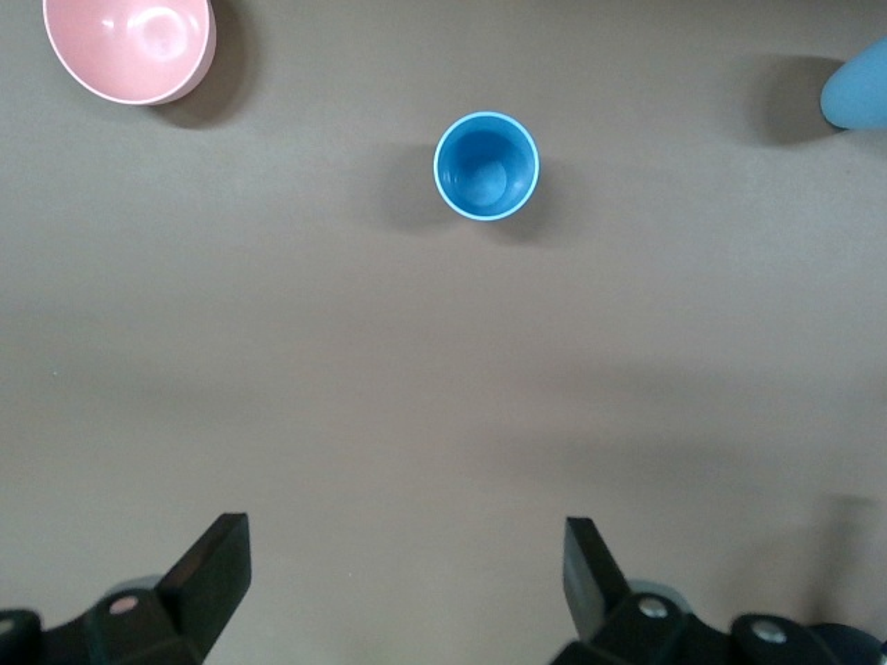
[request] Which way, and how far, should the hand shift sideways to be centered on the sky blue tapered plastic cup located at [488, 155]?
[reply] 5.2 centimetres right
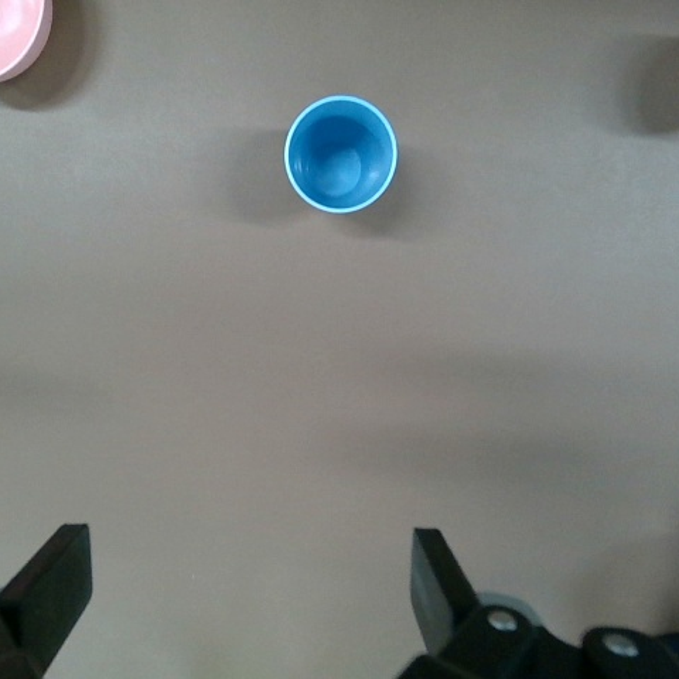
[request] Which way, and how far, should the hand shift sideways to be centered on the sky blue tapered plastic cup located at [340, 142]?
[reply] 5.5 centimetres right
